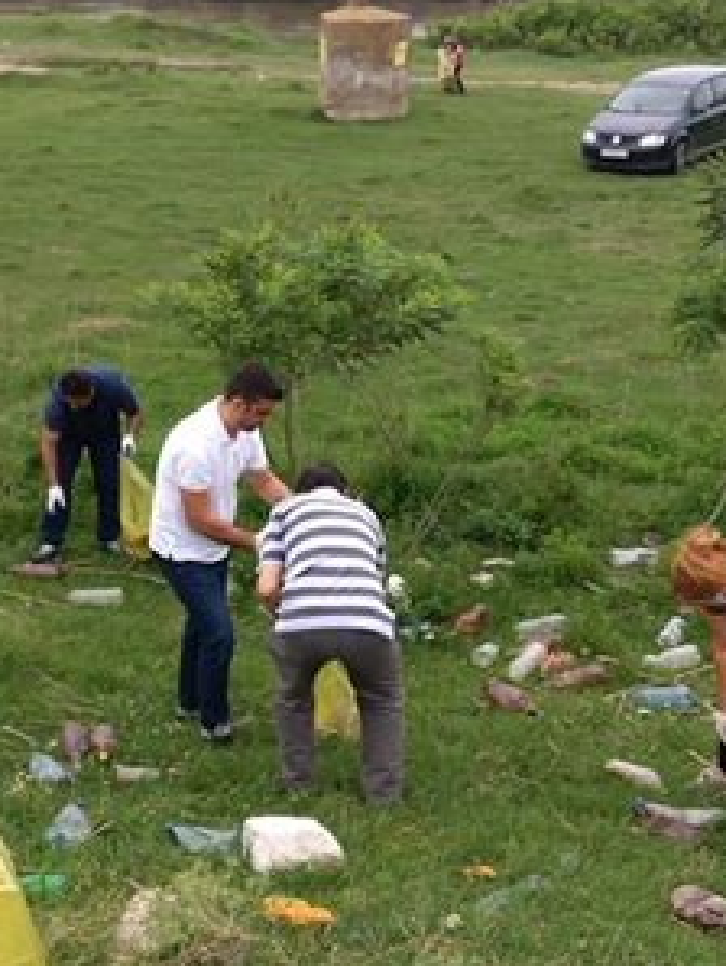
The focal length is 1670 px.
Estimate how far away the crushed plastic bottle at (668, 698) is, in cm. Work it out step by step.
Edge pixels: (631, 698), (698, 698)
True size ≈ 28.6 cm
Size in the image = 698 − 631 = 67 px
Depth = focal length × true size / size in the image = 1670 × 28.6 / 67 = 712.9 cm
